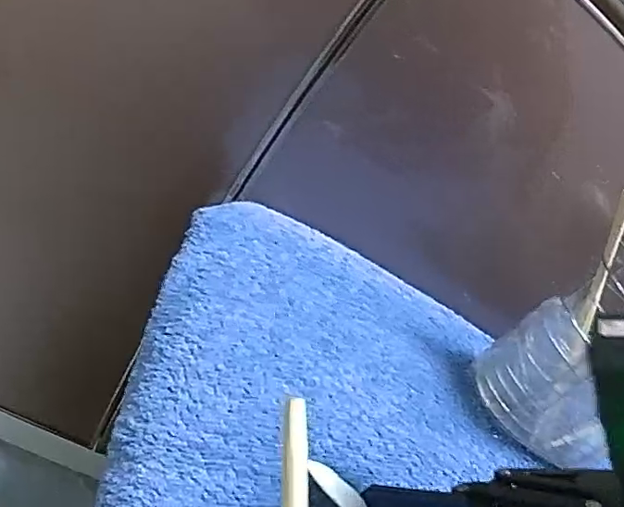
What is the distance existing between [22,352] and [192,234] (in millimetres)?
288

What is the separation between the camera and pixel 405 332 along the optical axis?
0.394 meters

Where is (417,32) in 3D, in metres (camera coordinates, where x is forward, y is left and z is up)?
(0.355, -0.068, 0.150)

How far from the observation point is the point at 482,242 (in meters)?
0.440

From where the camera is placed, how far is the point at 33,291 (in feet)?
1.544

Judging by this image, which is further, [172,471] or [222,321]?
[222,321]

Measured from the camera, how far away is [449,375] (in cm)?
38.7

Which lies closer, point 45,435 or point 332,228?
point 332,228

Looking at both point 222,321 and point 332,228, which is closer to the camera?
point 222,321

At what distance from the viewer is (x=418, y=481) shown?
11.35 inches

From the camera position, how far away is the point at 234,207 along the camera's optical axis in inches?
15.13

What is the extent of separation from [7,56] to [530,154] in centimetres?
38.1

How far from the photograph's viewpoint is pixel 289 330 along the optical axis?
12.72 inches

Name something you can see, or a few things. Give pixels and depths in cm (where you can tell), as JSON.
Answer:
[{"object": "clear plastic cup", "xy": [544, 384]}, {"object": "blue towel", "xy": [267, 347], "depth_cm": 30.1}]

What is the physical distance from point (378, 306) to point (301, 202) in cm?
9.8

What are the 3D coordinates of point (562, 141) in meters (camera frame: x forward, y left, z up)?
(0.387, -0.180, 0.092)

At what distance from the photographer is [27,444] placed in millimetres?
588

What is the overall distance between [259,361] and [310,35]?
216 mm
